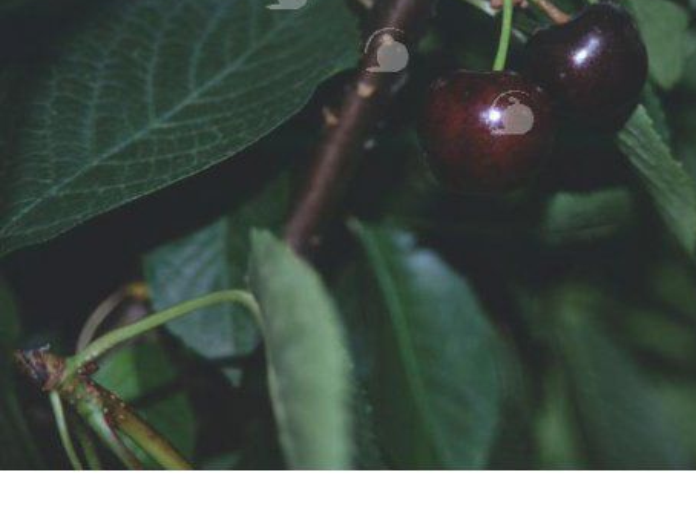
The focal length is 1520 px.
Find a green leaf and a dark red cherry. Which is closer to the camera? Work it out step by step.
Green leaf: at (430, 359), depth ≈ 32.6 cm
Dark red cherry: at (486, 131), depth ≈ 24.9 cm
Comparison: 24.9 < 32.6
Answer: dark red cherry
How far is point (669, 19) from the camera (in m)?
0.310
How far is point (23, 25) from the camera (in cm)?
29.1
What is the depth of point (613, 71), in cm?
25.0
